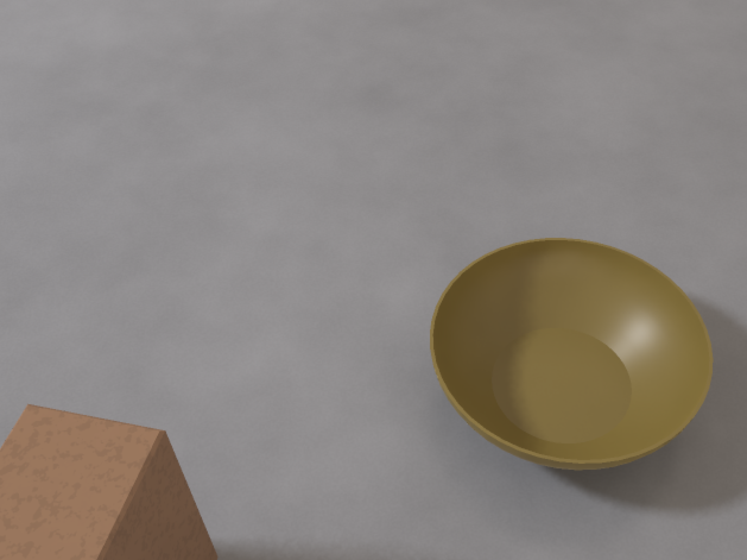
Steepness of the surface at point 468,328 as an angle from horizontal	44°
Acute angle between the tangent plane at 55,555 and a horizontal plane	0°
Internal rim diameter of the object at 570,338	82 mm
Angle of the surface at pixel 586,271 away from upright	36°
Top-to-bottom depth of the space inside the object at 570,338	23 mm
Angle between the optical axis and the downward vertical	42°
